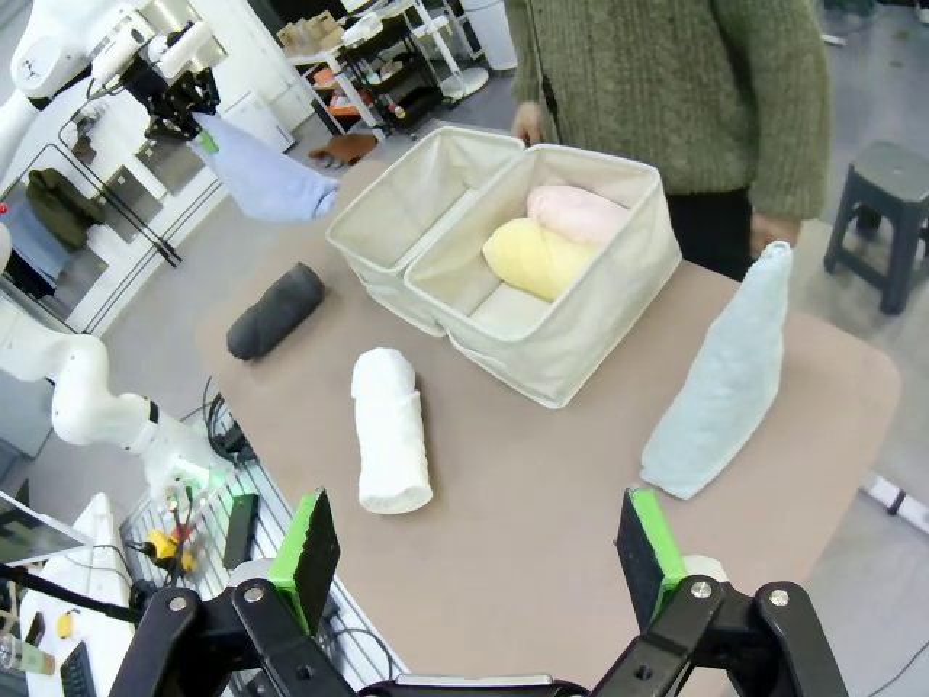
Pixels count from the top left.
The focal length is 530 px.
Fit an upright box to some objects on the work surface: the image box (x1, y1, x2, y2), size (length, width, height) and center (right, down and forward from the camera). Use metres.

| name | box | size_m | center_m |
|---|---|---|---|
| white rolled towel | [642, 242, 793, 500] | [0.184, 0.065, 0.201] | [0.230, 0.037, 0.434] |
| beige fabric storage bin | [405, 145, 682, 408] | [0.302, 0.239, 0.139] | [0.104, -0.104, 0.650] |
| white rolled towel | [351, 348, 433, 514] | [0.206, 0.079, 0.077] | [-0.082, 0.105, 0.643] |

